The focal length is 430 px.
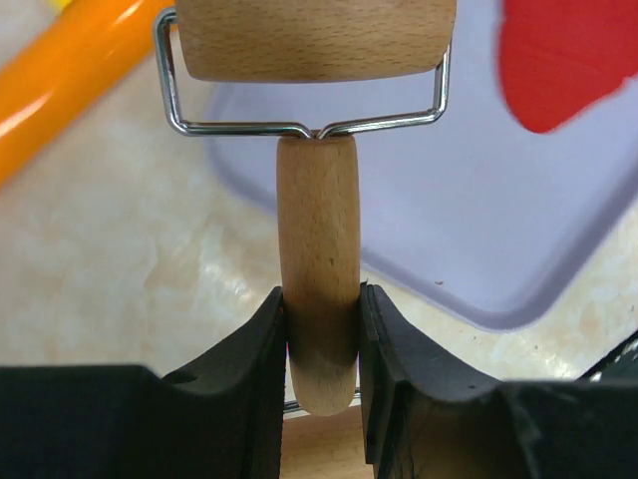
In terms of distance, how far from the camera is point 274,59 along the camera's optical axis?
94mm

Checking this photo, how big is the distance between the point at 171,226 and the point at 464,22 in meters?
0.184

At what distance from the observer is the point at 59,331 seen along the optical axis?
253mm

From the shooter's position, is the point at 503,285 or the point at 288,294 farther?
the point at 503,285

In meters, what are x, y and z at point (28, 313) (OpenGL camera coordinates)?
(-0.166, -0.043, -0.248)

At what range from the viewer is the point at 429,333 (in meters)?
0.264

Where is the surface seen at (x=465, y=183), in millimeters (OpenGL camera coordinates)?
(80, 31, -235)

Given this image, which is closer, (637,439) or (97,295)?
(637,439)

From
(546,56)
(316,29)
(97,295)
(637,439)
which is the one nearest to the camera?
(637,439)

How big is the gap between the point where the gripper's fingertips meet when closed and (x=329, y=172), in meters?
0.053

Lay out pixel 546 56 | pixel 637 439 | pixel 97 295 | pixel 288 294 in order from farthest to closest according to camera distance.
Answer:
pixel 97 295 > pixel 546 56 > pixel 288 294 > pixel 637 439

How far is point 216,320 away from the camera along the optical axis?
255mm

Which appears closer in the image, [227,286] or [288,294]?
[288,294]

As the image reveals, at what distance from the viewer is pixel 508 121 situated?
22.5 cm

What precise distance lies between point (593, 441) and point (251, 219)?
0.708ft

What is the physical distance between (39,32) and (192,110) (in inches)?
3.05

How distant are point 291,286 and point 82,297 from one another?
178mm

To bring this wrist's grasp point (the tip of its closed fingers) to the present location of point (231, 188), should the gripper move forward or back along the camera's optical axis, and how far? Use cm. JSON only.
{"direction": "forward", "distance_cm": 8.2}

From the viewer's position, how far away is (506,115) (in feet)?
0.736

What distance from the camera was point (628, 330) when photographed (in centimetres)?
27.1

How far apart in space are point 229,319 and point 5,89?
0.155 metres

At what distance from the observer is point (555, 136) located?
229 millimetres

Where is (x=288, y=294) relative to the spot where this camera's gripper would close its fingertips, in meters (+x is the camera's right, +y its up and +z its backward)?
(-0.013, 0.003, 0.024)

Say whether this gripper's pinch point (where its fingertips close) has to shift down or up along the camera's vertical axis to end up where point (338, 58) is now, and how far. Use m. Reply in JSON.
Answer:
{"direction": "up", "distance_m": 0.059}

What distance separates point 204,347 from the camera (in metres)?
0.261

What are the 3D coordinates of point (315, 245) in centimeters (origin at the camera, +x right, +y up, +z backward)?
(-0.1, -0.2, -11.6)

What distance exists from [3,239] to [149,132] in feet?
0.330
